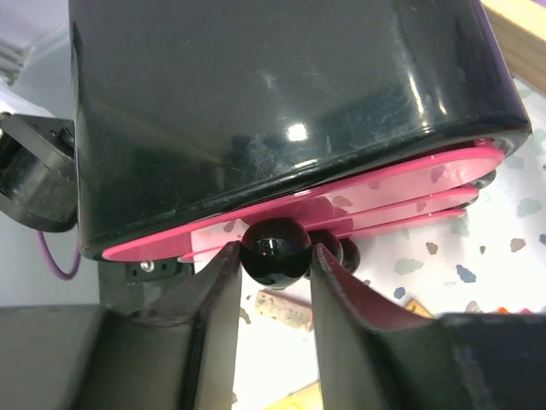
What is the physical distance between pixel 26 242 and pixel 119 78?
1.336ft

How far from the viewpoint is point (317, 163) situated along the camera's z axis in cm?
10.7

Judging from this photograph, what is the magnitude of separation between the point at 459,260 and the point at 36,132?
31.7 centimetres

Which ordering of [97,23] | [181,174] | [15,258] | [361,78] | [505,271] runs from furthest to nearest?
1. [15,258]
2. [505,271]
3. [97,23]
4. [181,174]
5. [361,78]

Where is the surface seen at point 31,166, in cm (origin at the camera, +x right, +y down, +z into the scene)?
(-17.8, -3.1, 23.7)

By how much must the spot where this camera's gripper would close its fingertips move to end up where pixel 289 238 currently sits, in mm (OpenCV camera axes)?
(5, -7, -16)

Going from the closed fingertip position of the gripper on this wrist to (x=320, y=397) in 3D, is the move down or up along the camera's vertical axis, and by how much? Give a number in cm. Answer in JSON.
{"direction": "down", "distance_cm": 13.0}

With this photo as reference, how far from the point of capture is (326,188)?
0.115 metres

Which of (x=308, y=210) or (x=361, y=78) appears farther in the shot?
(x=308, y=210)

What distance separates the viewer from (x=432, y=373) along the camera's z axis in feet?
0.116

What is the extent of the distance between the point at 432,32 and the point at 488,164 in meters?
0.049

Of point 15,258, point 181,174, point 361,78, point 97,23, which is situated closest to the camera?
point 361,78

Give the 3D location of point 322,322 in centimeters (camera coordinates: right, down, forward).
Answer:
(1.3, 3.3, 9.8)

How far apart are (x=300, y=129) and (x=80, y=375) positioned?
0.093 m

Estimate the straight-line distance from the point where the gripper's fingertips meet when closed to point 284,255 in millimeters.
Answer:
18

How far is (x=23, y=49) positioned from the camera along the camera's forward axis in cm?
50.8

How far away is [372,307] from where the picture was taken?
0.252 ft

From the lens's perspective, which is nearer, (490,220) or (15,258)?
(490,220)

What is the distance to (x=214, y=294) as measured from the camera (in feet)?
0.288

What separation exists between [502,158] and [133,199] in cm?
13.9

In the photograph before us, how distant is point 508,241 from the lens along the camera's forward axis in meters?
0.238

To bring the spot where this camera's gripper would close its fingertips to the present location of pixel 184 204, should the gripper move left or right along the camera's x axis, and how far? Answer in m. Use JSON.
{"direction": "left", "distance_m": 0.034}

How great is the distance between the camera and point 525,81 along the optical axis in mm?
246

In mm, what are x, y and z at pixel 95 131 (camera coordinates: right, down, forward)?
(-83, -35, 150)

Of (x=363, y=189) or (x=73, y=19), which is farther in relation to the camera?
(x=73, y=19)

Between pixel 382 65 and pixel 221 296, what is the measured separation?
83 mm

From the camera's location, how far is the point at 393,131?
0.324 ft
